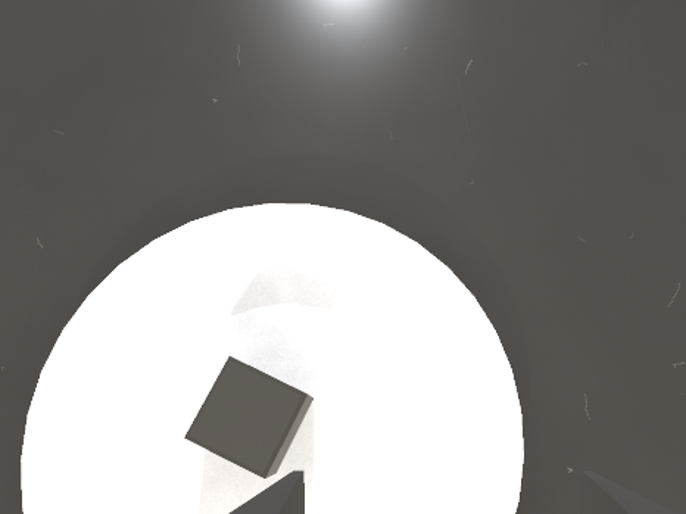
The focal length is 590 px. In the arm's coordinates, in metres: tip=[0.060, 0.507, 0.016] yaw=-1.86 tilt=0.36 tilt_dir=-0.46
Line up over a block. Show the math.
Block: pixel (249, 419)
Going straight down, the gripper lands at: (410, 468)
Error right in the image ≈ -0.058 m
Error up in the image ≈ 0.018 m
Image right, in the arm's axes = (cos(yaw), sin(yaw)) = (cos(-1.86), sin(-1.86)) = (-0.285, -0.958)
Image up, in the arm's axes = (-sin(yaw), cos(yaw)) = (0.958, -0.285)
Move = error right * image right + error up * image up = -0.058 * (-0.285, -0.958) + 0.018 * (0.958, -0.285) = (0.034, 0.050) m
New position = tip + move = (0.060, 0.507) + (0.034, 0.050) = (0.094, 0.557) m
Distance to move = sqrt(0.034^2 + 0.050^2) = 0.060 m
Lined up to begin with (within 0.02 m)? 0.060 >= 0.02, so no
